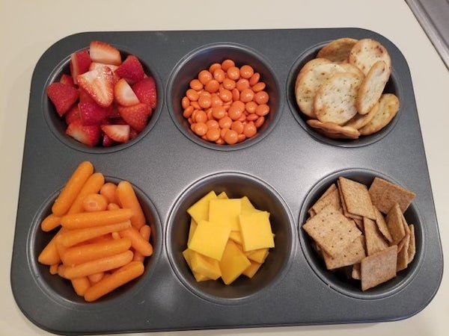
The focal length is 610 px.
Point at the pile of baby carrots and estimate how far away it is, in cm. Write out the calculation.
Location: (96, 234)
Edges: (90, 163), (99, 297)
Span in pixels = sqrt((99 - 90)**2 + (297 - 163)**2) = 134 px
Physical span ~ 10.2 cm
Distance = focal length * physical span / span in pixels = 610 * 10.2 / 134 = 46.4 cm
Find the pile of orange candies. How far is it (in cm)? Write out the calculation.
Location: (226, 103)
Edges: (188, 121), (265, 84)
Span in pixels = sqrt((265 - 188)**2 + (121 - 84)**2) = 85 px
Physical span ~ 7.4 cm
Distance = focal length * physical span / span in pixels = 610 * 7.4 / 85 = 53.1 cm
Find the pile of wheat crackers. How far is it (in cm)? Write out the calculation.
Location: (364, 230)
Edges: (322, 196), (407, 264)
Span in pixels = sqrt((407 - 322)**2 + (264 - 196)**2) = 109 px
Physical span ~ 8.6 cm
Distance = focal length * physical span / span in pixels = 610 * 8.6 / 109 = 48.1 cm
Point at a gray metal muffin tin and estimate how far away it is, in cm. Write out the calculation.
Location: (233, 172)
Edges: (20, 196), (430, 190)
Span in pixels = sqrt((430 - 20)**2 + (196 - 190)**2) = 410 px
Physical span ~ 33.3 cm
Distance = focal length * physical span / span in pixels = 610 * 33.3 / 410 = 49.5 cm
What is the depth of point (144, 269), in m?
0.470
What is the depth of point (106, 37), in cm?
54.3
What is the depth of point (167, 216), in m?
0.486
